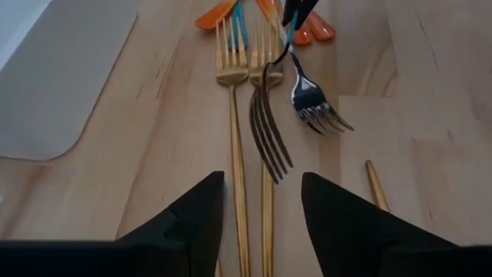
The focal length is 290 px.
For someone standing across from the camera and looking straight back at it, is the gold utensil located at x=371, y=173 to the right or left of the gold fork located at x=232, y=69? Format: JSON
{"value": "left"}
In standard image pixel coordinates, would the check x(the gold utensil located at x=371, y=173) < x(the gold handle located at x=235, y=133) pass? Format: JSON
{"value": "no"}
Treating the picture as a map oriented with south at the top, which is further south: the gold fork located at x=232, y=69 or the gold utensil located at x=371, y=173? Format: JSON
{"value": "the gold fork"}
